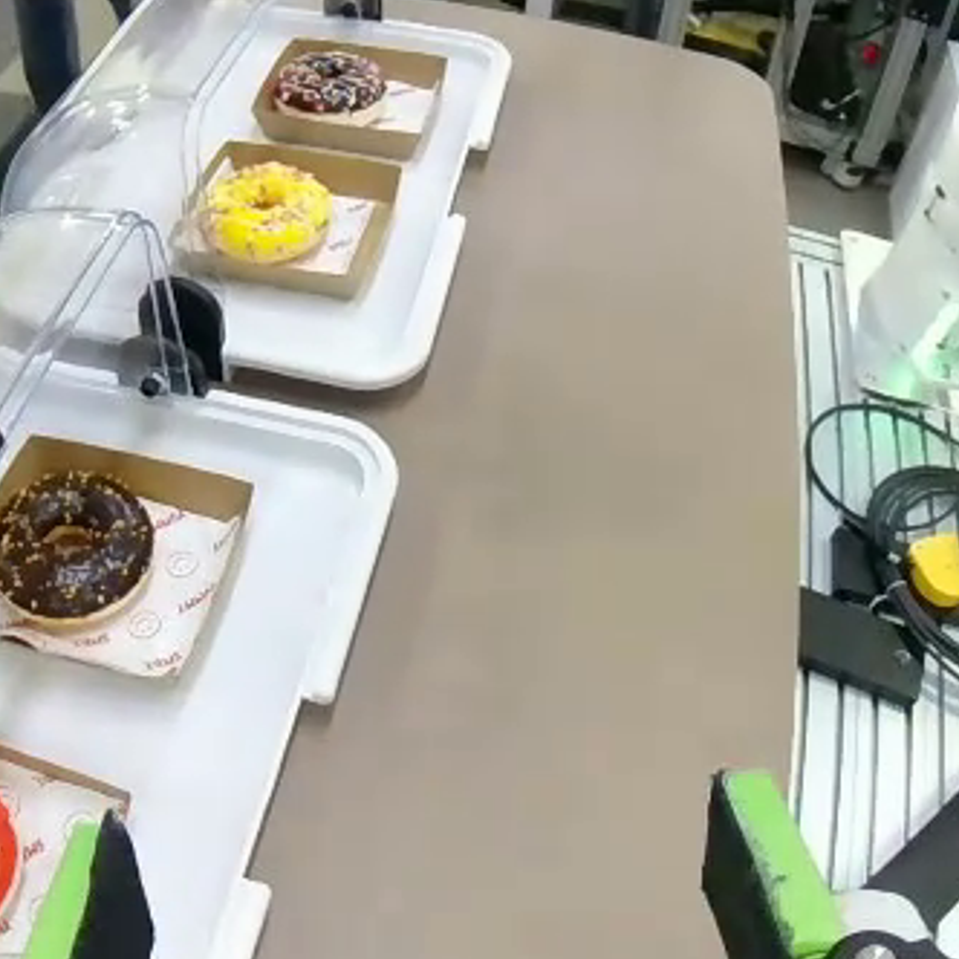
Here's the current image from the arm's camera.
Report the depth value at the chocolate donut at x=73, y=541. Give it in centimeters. About 56.8 centimeters.
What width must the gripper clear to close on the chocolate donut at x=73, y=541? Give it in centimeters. roughly 9.3 centimeters
